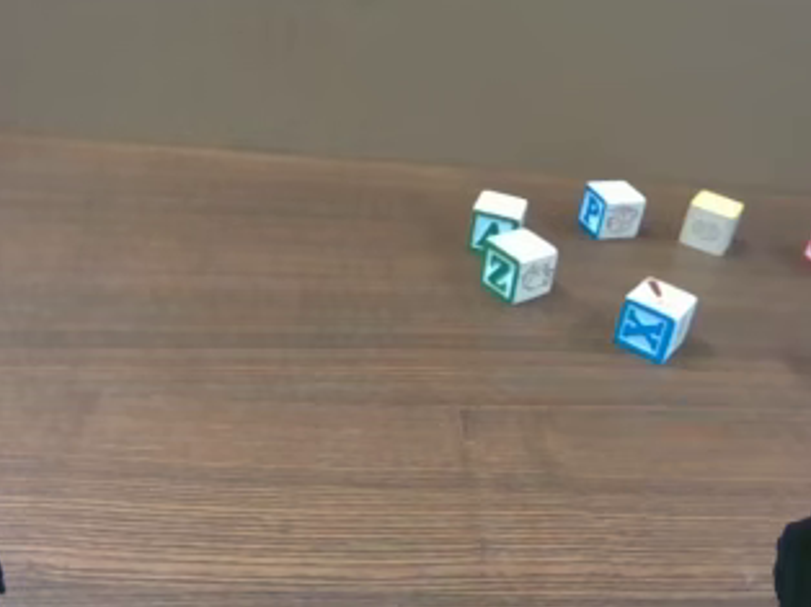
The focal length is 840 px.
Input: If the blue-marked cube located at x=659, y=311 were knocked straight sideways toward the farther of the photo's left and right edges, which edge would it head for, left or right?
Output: left
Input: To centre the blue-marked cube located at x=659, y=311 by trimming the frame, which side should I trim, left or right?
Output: left
